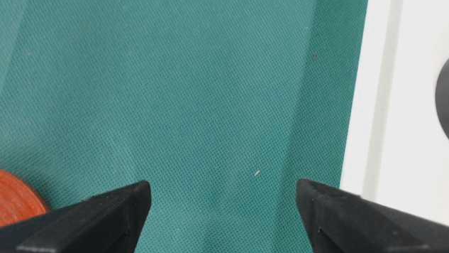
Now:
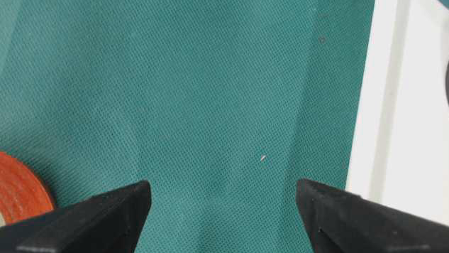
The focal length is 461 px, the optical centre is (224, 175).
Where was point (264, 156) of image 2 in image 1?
[258, 171]
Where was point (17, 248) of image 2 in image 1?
on the gripper
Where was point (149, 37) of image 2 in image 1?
[145, 56]
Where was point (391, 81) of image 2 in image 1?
[382, 97]
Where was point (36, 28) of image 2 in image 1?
[35, 48]
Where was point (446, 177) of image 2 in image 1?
[437, 190]
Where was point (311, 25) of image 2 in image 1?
[304, 43]
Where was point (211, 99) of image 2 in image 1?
[206, 115]
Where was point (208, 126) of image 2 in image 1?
[203, 142]
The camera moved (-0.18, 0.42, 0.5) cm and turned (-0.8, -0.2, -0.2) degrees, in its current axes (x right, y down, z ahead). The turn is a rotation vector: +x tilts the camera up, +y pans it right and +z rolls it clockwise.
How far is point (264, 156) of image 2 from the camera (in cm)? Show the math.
Same point in image 1: (258, 171)
Lens distortion: small
Corrected for the turn = (258, 171) rotated by (0.8, 0.2, 0.2) degrees = (260, 165)
Disparity in y = 165 - 156 = 9 px, too small to triangulate
Estimated depth ≈ 23.0 cm
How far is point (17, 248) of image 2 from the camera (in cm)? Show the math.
Same point in image 1: it moves with the camera, so can't triangulate
Estimated depth ≈ 8.9 cm
